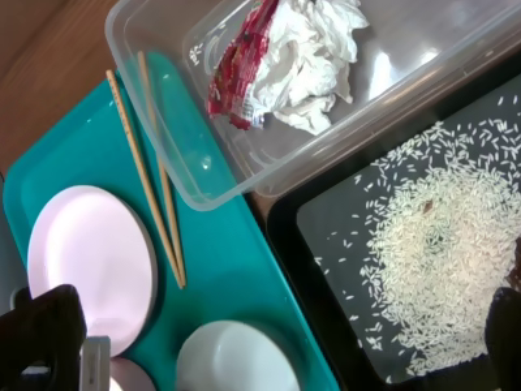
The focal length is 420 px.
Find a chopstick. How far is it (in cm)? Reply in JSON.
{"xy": [151, 201], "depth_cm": 43.2}
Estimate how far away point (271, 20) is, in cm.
35.4
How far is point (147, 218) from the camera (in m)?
0.445
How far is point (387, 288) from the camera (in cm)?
34.4
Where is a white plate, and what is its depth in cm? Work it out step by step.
Position in the image: (232, 360)
Edges: (180, 355), (284, 355)
Size in the image = 284 - 180 = 104 px
Physical size ≈ 9.2 cm
Depth = focal length × physical size / size in the image = 420 × 9.2 / 104 = 37.2 cm
